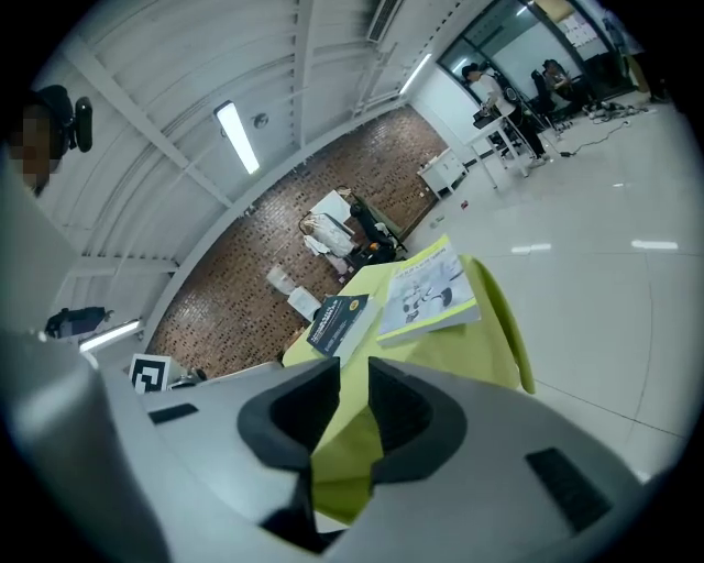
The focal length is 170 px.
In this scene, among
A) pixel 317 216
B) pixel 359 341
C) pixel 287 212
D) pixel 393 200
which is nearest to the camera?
pixel 359 341

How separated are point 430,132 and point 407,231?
318.4 centimetres

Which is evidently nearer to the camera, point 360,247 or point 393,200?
point 360,247

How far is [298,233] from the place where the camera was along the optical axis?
2.732 meters

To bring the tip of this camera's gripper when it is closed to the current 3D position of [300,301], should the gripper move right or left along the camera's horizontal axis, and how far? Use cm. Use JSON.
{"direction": "left", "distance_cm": 79.0}

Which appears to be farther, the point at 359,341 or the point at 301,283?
the point at 301,283

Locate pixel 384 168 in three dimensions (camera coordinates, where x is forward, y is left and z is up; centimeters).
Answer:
(310.0, -67.1, 231.8)

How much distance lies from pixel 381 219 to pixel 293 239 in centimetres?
150.5

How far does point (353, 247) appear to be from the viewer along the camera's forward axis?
2.445 m

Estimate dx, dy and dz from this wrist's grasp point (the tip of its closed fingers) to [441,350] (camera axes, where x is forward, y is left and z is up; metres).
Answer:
(0.153, -0.164, -0.074)

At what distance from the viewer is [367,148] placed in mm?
3007

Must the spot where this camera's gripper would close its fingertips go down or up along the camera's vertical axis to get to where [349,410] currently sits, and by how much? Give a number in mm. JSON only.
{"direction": "down", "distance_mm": 171}

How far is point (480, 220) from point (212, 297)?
161.88 inches

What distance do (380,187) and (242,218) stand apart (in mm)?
2646

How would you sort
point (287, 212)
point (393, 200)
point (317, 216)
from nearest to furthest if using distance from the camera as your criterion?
point (317, 216) < point (287, 212) < point (393, 200)

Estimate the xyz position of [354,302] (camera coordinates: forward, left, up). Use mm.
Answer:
(451, -6, -67)

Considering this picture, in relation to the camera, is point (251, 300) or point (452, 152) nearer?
point (251, 300)

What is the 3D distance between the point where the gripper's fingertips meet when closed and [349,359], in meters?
0.281

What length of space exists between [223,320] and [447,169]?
5301mm

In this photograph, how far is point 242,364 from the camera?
2510 millimetres

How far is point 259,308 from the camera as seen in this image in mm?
2589

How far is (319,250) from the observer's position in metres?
2.363

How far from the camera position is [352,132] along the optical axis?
9.561 feet

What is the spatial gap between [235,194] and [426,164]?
4.109 metres

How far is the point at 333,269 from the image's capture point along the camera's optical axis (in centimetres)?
291.2

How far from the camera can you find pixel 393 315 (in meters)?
0.336

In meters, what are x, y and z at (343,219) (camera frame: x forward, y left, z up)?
(2.489, 0.138, 0.920)
